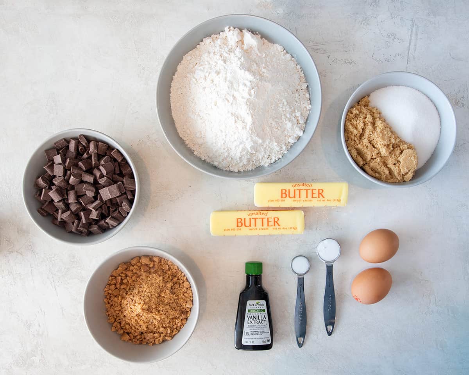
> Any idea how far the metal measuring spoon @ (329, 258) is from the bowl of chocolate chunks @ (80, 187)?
about 0.329 meters
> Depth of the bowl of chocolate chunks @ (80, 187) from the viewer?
about 0.541 meters
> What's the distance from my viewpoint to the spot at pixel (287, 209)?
about 0.594 meters
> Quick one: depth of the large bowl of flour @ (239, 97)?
about 0.518 meters
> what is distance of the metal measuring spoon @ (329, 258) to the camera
about 0.584 meters
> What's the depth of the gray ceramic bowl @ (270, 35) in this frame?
about 0.564 meters
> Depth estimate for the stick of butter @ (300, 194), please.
about 0.570 meters
